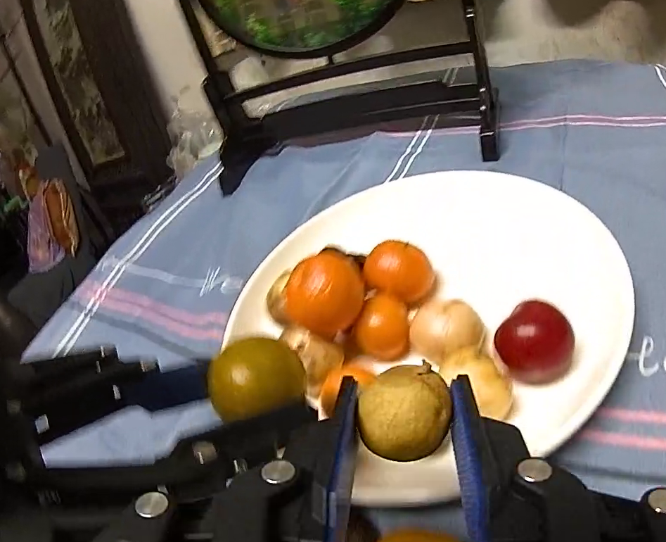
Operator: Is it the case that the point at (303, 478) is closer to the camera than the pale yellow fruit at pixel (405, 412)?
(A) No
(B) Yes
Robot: (B)
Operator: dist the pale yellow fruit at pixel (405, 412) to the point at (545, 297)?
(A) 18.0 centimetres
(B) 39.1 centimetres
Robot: (A)
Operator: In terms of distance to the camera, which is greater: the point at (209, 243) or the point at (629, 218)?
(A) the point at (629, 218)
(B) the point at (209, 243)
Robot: (B)
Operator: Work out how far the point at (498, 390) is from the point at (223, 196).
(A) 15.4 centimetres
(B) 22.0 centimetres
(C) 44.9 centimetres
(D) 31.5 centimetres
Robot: (C)
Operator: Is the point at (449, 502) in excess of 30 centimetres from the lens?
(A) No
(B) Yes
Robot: (A)
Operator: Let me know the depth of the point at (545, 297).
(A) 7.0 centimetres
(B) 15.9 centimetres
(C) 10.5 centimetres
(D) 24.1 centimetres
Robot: (D)
